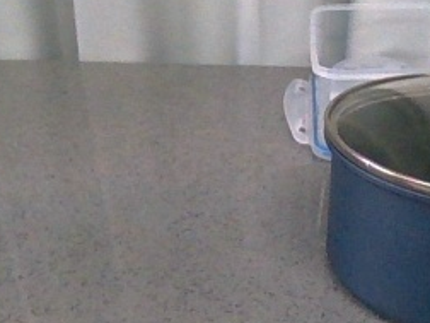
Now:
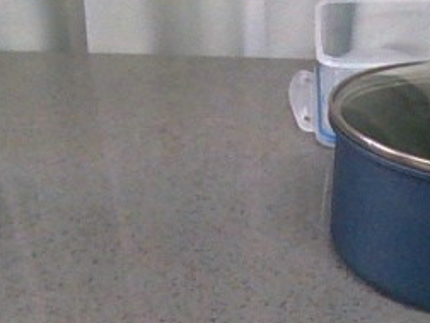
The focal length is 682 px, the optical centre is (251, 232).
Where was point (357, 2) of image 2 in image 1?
[353, 9]
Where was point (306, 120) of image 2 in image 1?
[301, 131]
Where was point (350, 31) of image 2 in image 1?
[346, 39]
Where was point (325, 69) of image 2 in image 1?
[320, 79]
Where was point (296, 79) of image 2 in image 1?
[291, 88]
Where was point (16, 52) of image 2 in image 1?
[5, 60]
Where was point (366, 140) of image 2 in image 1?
[362, 161]
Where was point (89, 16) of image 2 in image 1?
[80, 23]
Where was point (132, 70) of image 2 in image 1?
[123, 79]
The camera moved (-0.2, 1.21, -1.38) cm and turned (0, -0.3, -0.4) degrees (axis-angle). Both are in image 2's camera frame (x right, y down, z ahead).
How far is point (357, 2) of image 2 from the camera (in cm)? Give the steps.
Same point in image 1: (353, 9)
Lens distortion: small
Without the rotation = (353, 9) rotated by (0, 0.3, 0.4) degrees = (358, 10)
Parallax in y = 10 - 2 = 8 px, too small to triangulate
Estimated depth ~ 72.1 cm
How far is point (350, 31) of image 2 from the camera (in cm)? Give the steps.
Same point in image 1: (346, 39)
Lens distortion: small
Without the rotation = (346, 39) rotated by (0, 0.3, 0.4) degrees = (351, 40)
Parallax in y = 40 - 31 = 9 px, too small to triangulate
Estimated depth ~ 73.2 cm
